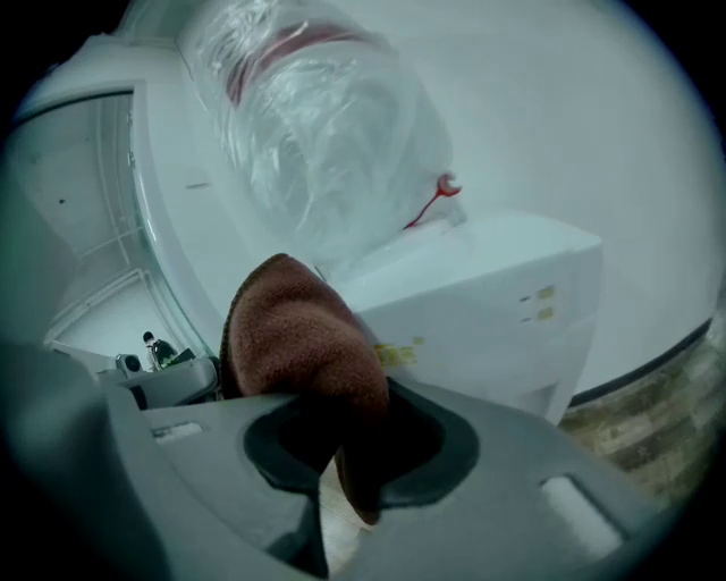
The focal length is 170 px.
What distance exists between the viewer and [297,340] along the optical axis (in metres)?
0.075

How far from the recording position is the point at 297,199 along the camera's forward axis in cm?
12.5

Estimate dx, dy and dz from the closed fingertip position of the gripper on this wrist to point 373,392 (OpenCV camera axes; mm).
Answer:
(12, -4, -31)

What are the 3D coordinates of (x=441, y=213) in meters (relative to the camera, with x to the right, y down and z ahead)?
(0.071, -0.069, 0.137)

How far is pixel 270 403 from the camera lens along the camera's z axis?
6.1cm

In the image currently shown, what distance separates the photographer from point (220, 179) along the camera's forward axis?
0.449m

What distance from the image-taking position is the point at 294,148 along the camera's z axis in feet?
0.313

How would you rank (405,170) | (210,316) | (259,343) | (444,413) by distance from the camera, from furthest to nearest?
(210,316) > (405,170) > (259,343) > (444,413)

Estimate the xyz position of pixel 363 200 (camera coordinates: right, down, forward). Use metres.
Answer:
(0.001, -0.068, 0.120)

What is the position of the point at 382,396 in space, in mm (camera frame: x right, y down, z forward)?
(10, 53, 78)

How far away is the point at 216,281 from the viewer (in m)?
0.473

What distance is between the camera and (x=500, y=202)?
22.8cm

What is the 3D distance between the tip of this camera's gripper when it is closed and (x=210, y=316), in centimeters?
58.4

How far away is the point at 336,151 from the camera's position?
0.094m

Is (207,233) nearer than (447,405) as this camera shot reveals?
No

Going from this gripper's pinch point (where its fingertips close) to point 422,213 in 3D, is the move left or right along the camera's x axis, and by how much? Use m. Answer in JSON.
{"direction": "right", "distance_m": 0.058}

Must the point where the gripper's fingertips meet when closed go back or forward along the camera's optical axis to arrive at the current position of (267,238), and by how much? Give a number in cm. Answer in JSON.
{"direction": "forward", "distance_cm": 39.1}

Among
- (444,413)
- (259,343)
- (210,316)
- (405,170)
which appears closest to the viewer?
(444,413)

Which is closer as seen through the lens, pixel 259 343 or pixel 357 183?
pixel 259 343

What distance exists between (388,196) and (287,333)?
11.6 centimetres

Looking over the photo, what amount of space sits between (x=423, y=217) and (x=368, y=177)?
59 millimetres

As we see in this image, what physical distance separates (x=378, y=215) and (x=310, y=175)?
6.0 centimetres

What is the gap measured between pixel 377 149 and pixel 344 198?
4.2 cm

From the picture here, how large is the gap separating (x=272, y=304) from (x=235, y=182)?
0.632m

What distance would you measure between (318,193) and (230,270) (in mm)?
591

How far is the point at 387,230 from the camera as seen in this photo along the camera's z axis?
0.140 m

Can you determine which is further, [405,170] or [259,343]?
[405,170]
